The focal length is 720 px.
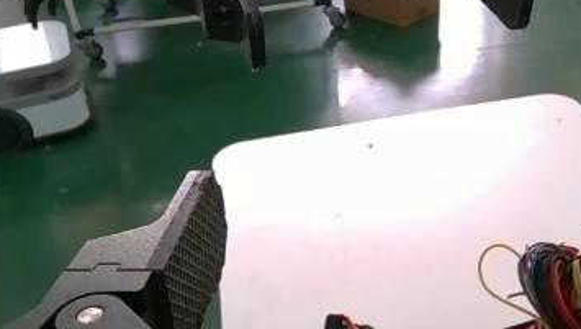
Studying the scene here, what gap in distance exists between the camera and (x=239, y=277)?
860 mm

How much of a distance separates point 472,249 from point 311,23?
8.252ft

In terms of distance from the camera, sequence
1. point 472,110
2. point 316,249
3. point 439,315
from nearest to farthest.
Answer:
point 439,315
point 316,249
point 472,110

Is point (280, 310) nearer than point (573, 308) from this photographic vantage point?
No

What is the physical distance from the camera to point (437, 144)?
3.422 feet

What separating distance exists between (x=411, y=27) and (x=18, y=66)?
159.8 centimetres

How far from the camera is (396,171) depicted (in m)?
0.998

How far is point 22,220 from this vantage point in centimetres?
226.0

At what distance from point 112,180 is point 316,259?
162.5 cm

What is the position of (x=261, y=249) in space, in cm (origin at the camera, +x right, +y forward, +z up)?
(-3.2, 89.6, -10.5)

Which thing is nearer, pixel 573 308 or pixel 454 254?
pixel 573 308

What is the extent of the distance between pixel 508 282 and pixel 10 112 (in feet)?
6.586

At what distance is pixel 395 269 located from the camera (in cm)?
83.4

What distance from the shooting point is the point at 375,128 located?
1.099 metres

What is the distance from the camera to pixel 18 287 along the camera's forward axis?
2.011 metres

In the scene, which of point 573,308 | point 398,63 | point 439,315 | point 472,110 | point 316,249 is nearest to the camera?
point 573,308

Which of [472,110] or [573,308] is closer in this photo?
[573,308]

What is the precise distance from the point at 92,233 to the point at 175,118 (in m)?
0.630

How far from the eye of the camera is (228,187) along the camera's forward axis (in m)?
1.015

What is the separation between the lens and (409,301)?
0.786m

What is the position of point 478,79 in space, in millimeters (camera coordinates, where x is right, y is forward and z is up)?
(726, 2666, 327)

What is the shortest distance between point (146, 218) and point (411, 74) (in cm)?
117.0

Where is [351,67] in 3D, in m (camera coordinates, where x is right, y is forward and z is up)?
(0.250, 2.843, 0.385)
